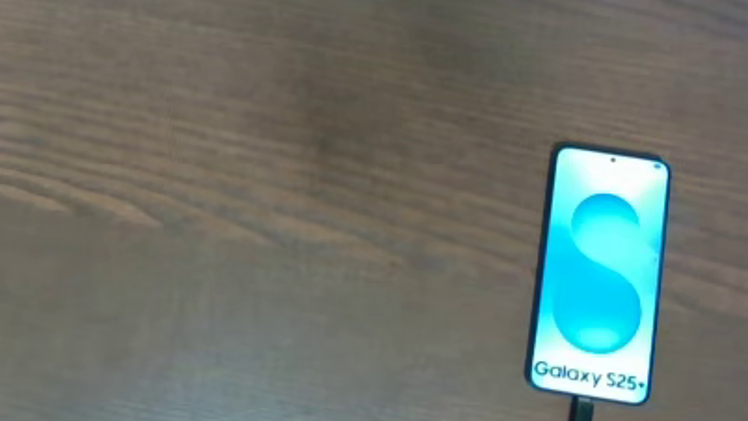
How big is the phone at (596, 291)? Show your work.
Real size ~ 15.7 cm
Edges: (586, 395), (611, 149)
Apparent size = sqrt((611 - 586)**2 + (395 - 149)**2) = 247 px
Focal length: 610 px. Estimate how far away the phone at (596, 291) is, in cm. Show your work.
Distance from the camera = focal length * real size / apparent size = 610 * 15.7 / 247 = 38.8 cm
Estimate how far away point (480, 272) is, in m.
0.387
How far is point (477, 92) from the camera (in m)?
0.402
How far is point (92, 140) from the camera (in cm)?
40.0
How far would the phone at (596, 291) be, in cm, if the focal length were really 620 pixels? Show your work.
Distance from the camera = focal length * real size / apparent size = 620 * 15.7 / 247 = 39.4 cm
